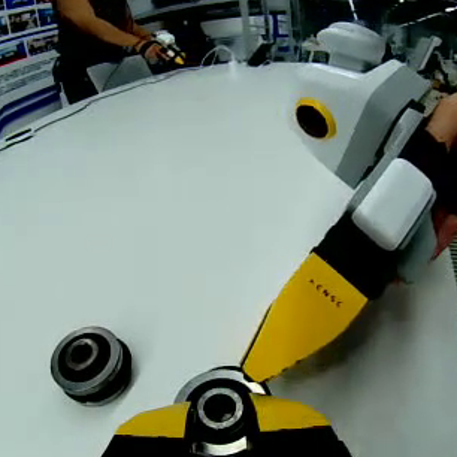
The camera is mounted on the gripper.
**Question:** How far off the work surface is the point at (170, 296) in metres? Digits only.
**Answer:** 0.000

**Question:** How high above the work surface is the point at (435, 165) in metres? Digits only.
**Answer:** 0.093

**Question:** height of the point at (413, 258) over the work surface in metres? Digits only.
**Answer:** 0.057

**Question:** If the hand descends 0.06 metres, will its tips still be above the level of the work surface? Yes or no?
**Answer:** No.

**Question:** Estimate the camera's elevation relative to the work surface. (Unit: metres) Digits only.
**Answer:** 0.144

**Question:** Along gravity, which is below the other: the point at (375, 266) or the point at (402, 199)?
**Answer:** point at (375, 266)

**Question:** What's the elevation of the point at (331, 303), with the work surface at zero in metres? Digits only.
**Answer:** 0.056

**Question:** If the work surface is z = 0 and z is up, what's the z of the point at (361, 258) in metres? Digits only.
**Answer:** 0.067

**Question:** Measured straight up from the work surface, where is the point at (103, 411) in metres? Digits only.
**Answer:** 0.000

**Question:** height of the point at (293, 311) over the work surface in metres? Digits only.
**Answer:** 0.053

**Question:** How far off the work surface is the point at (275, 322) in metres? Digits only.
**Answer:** 0.049

